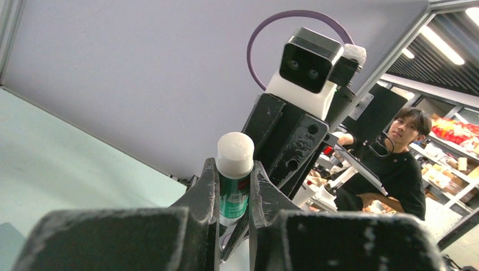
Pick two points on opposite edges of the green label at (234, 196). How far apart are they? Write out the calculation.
Physical size: about 1.0 cm
Endpoints: (220, 196), (248, 196)
Size in pixels = 248 - 220 = 28 px
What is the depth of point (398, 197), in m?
1.449
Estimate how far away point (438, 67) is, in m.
3.640
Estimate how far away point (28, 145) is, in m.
0.631
